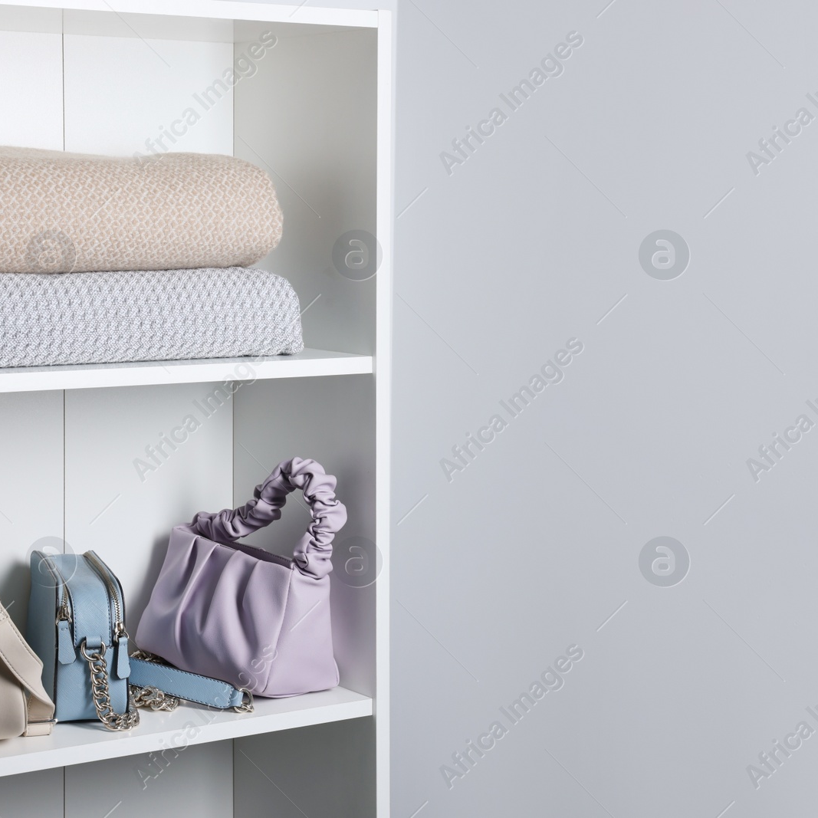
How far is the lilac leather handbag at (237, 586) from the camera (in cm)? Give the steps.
Endpoints: (287, 460), (287, 696)
Real size ≈ 25.0 cm
Size in the image = 696 − 460 = 236 px
Focal length ≈ 2730 px
Depth = focal length × real size / size in the image = 2730 × 25.0 / 236 = 289.2 cm
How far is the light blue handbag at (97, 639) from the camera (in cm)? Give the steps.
Endpoints: (37, 550), (209, 706)
Real size ≈ 24.2 cm
Size in the image = √((209 − 37)² + (706 − 550)²) = 232 px
Depth = focal length × real size / size in the image = 2730 × 24.2 / 232 = 284.8 cm
